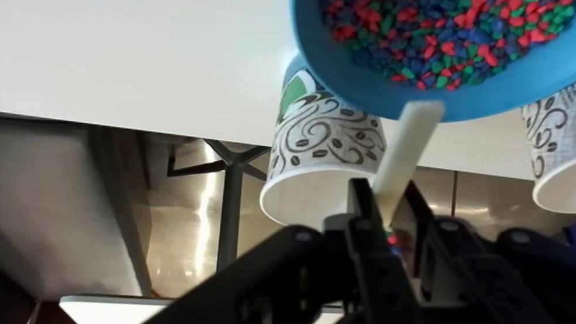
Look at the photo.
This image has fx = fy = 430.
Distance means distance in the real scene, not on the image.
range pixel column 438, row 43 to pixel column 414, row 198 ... 14 centimeters
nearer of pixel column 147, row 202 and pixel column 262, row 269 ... Pixel column 262, row 269
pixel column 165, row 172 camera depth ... 197 centimeters
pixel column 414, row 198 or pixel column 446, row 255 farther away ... Pixel column 414, row 198
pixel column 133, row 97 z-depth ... 35 centimeters
